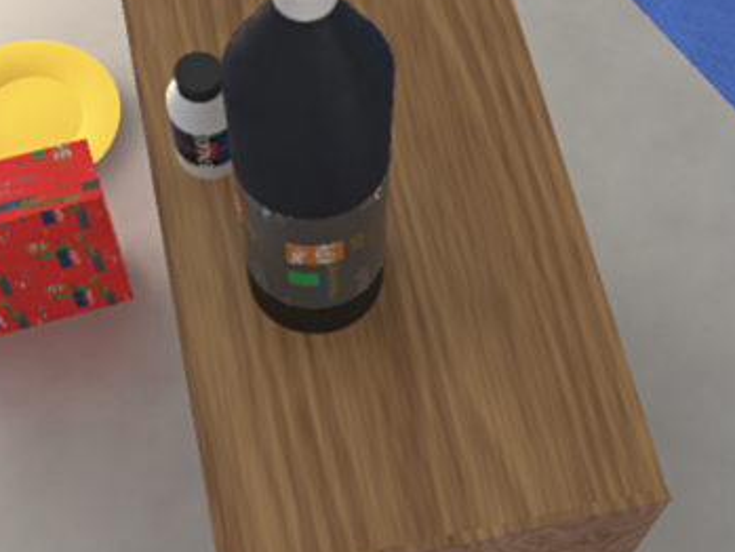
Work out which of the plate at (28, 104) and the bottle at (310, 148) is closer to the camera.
the bottle
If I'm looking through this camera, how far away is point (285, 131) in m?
roughly 0.7m
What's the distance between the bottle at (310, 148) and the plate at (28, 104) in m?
roughly 0.9m
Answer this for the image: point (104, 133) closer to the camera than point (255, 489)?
no
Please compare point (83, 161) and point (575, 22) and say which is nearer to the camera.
point (83, 161)
